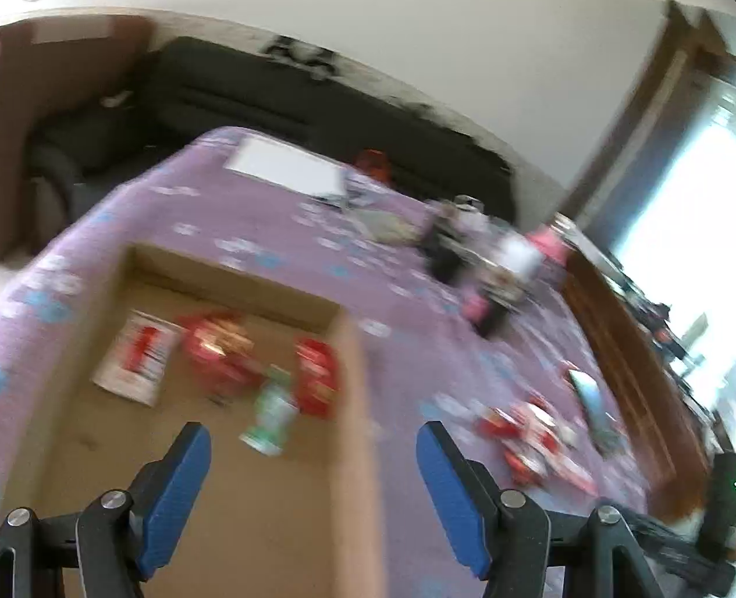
Q1. What's the depth to point (464, 177)? In metres, please. Number only.
A1. 1.59

Q2. Report the depth value at point (430, 184). In metres, please. Number only.
A2. 1.57

Q3. What's nearer the camera in this picture, point (472, 81) or point (135, 79)?
A3. point (135, 79)

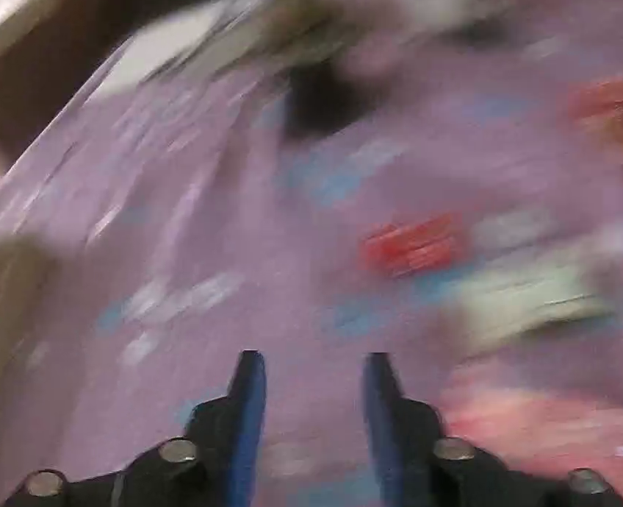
Q4. What's the depth to point (347, 403)? In metres, please. Number only.
A4. 0.19

Q5. Report the depth value at point (4, 439). In metres, please. Number only.
A5. 0.24

Q6. What's nearer the camera in this picture, point (6, 196) or point (487, 459)?
A6. point (487, 459)

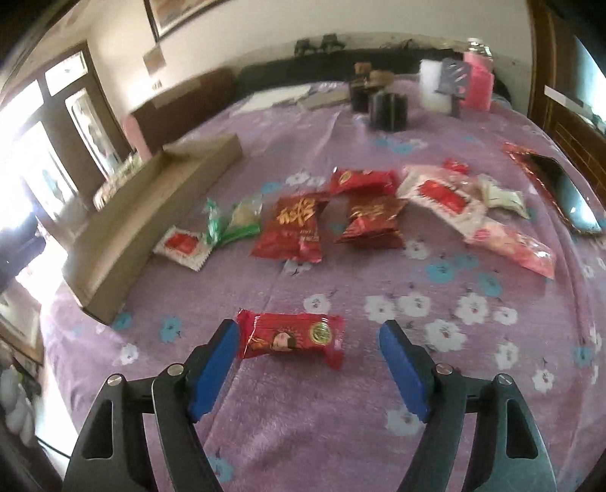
Q7. What's the depth to point (246, 176)? In metres, please. Number only.
A7. 0.27

Q8. Report the depth value at point (156, 263). In metres, please. Number only.
A8. 0.20

